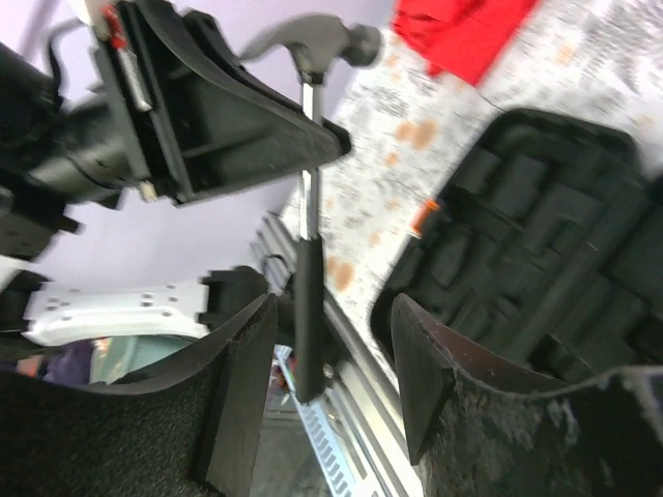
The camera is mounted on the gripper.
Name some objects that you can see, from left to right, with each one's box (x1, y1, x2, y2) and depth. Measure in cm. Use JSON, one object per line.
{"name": "black plastic tool case", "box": [371, 110, 663, 381], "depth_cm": 29.8}
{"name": "red cloth", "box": [394, 0, 537, 86], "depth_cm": 44.9}

